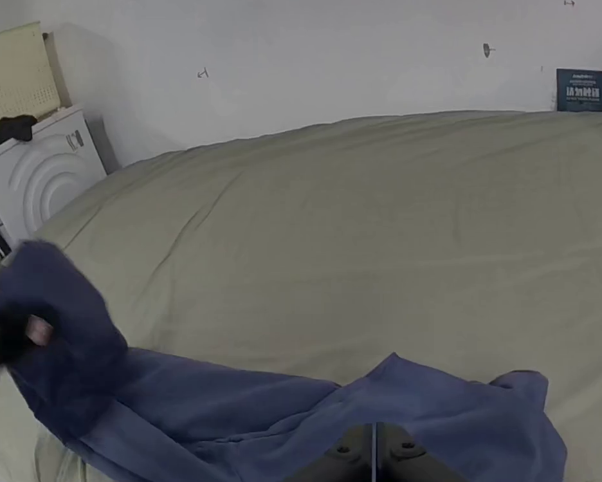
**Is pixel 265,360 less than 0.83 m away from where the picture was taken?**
yep

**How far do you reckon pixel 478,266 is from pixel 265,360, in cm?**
25.0 cm

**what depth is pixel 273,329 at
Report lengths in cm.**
38.1 cm

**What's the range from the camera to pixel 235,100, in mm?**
1283 mm

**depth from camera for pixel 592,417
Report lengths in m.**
0.191 m

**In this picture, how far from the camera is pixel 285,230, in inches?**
21.9 in

